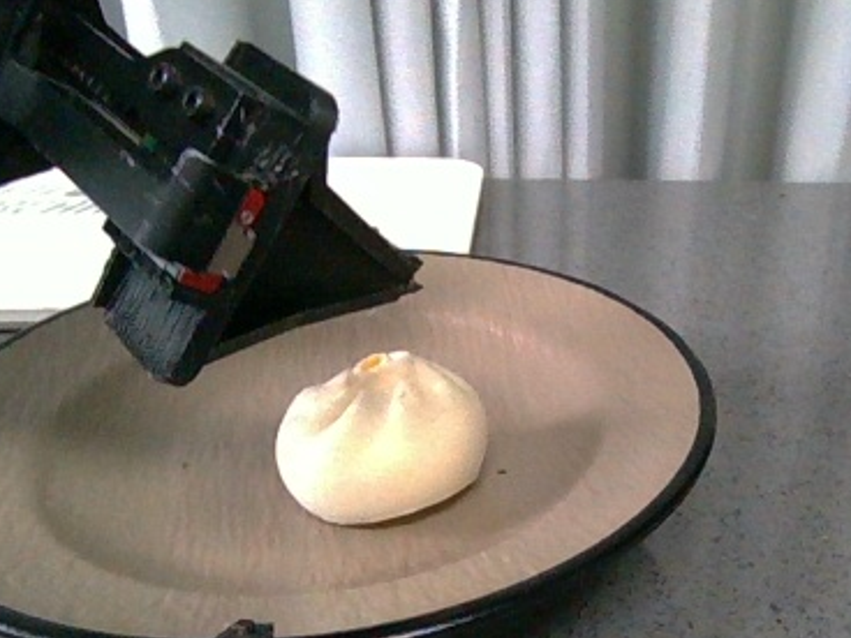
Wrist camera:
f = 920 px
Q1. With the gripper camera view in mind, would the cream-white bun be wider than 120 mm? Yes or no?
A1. No.

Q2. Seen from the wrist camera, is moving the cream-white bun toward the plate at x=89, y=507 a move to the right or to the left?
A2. left

